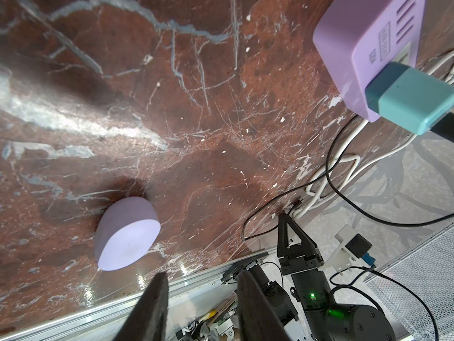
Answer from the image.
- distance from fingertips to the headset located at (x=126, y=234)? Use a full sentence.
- Right now, the headset located at (x=126, y=234) is 6.7 centimetres from the gripper tips.
